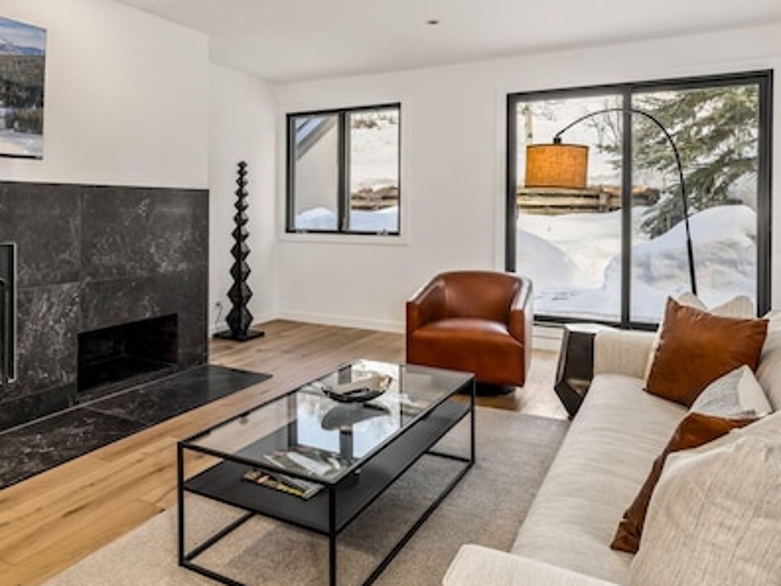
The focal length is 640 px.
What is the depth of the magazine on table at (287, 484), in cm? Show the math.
Edge pixels: (245, 472), (317, 494)
Real size ≈ 24.9 cm
Apparent size = sqrt((317 - 245)^2 + (494 - 472)^2) = 75 px
Depth = focal length * real size / apparent size = 640 * 24.9 / 75 = 212.5 cm
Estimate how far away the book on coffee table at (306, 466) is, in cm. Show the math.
Edge pixels: (269, 453), (347, 472)
Real size ≈ 26.1 cm
Apparent size = sqrt((347 - 269)^2 + (472 - 453)^2) = 80 px
Depth = focal length * real size / apparent size = 640 * 26.1 / 80 = 208.8 cm
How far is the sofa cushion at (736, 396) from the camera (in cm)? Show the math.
Edge pixels: (690, 409), (772, 409)
Real size ≈ 27.0 cm
Apparent size = 772 - 690 = 82 px
Depth = focal length * real size / apparent size = 640 * 27.0 / 82 = 210.7 cm
